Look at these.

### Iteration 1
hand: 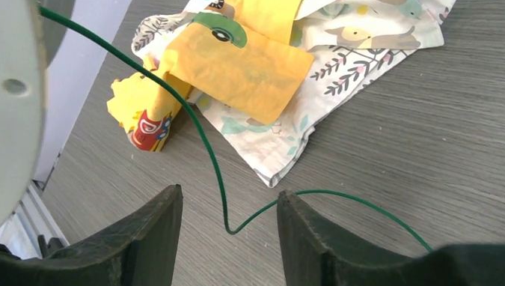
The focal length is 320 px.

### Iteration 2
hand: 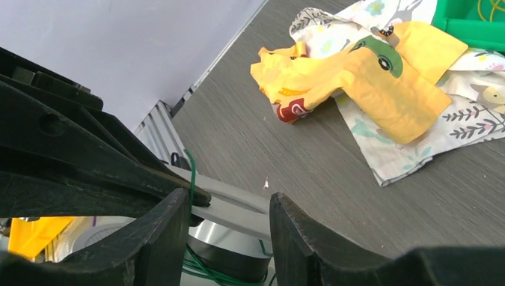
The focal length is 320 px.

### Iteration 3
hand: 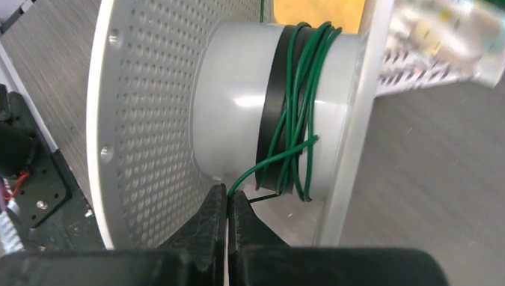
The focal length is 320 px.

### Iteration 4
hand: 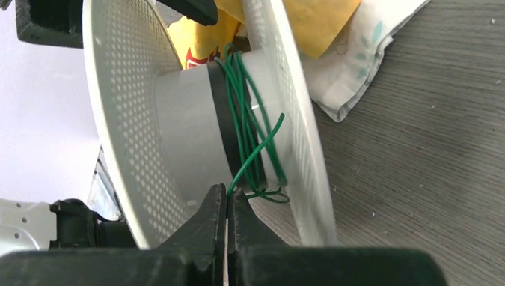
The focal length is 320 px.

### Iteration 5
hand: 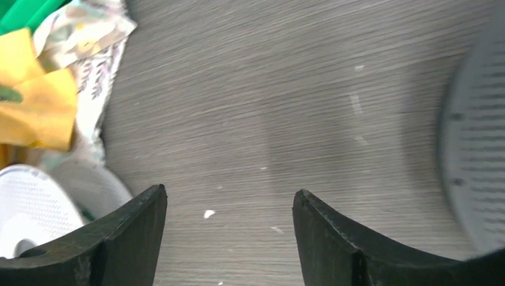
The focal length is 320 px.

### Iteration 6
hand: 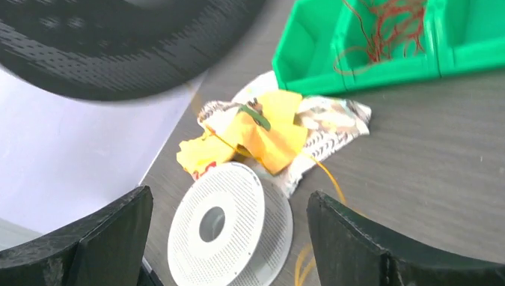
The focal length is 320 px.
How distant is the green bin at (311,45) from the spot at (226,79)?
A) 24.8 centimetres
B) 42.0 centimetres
A
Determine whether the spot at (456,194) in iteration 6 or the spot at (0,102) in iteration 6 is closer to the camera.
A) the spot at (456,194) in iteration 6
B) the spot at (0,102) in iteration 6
A
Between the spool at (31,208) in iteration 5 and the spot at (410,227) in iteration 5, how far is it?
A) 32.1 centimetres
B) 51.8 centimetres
A
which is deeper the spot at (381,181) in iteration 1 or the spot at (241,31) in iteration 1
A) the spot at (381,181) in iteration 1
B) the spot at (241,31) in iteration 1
B
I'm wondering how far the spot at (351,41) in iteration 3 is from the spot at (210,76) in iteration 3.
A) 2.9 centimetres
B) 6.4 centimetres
B
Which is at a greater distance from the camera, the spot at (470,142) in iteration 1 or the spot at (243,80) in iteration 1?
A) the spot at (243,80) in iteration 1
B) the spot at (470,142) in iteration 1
A
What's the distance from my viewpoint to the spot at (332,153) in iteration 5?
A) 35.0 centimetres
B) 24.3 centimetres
B
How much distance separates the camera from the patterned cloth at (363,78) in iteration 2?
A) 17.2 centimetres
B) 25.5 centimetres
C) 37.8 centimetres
C
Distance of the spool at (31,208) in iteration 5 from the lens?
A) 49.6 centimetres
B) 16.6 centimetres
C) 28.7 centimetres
C
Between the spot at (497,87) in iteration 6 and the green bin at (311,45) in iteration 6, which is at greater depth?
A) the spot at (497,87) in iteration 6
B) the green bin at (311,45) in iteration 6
B
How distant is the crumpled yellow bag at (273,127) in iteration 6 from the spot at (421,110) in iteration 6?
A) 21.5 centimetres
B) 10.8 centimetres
A
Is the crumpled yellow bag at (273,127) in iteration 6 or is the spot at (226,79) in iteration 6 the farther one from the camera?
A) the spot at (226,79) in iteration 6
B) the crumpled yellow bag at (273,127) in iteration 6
A
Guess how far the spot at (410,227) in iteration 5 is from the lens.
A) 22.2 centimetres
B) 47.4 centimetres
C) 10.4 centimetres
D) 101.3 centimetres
A
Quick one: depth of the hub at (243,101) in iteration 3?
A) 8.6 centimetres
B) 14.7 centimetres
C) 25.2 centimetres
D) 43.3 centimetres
B
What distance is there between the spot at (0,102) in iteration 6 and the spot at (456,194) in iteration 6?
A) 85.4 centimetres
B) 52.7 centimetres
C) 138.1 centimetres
A
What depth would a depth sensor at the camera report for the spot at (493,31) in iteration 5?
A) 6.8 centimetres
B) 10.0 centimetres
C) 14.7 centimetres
C
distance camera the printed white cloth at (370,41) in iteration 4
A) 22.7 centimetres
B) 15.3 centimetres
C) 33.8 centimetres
A
